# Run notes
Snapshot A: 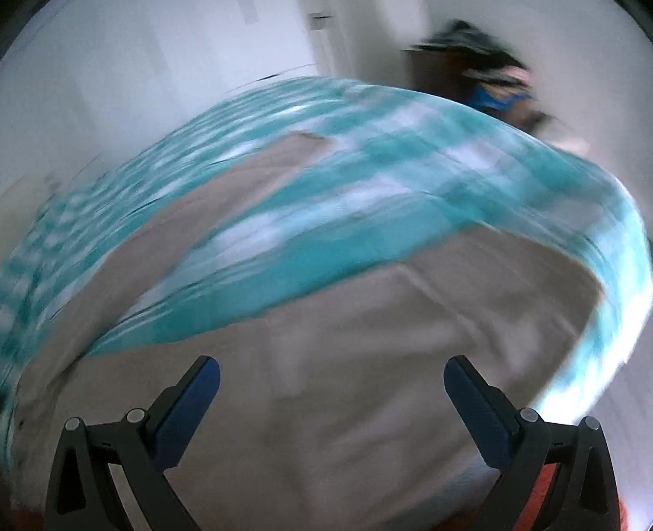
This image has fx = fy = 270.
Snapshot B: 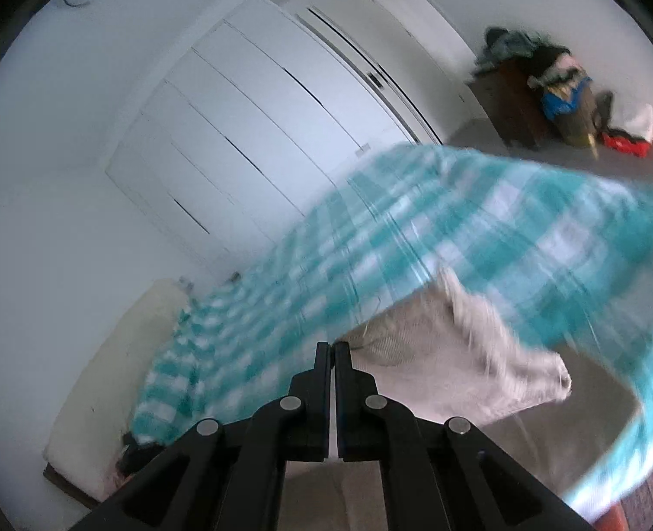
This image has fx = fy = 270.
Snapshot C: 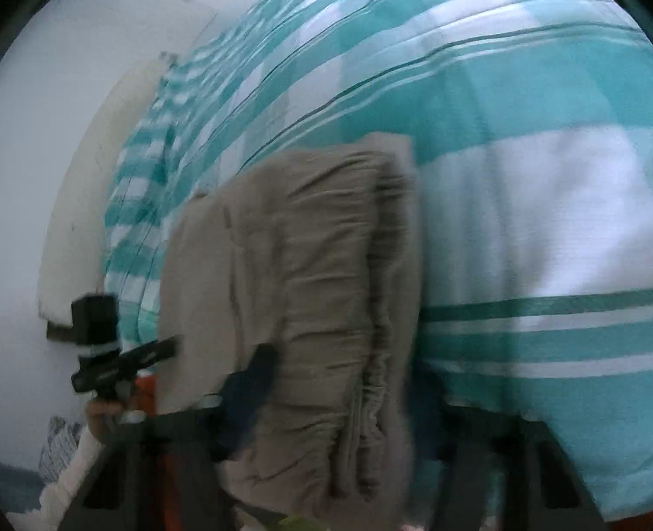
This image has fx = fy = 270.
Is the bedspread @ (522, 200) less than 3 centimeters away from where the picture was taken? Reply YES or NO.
NO
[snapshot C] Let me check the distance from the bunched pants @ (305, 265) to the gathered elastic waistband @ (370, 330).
about 3.9 centimeters
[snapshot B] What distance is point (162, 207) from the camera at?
about 225.9 centimeters
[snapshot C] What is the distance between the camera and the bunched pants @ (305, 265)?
about 11.5 centimeters
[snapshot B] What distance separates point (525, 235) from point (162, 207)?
about 278.9 centimeters
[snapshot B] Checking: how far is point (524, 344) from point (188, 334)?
about 149.1 centimeters
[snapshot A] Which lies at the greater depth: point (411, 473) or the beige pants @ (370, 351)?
the beige pants @ (370, 351)
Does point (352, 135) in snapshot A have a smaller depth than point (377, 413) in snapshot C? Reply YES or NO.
NO
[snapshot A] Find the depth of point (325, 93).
about 73.3 centimeters
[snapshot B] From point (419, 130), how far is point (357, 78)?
about 80.5 centimeters
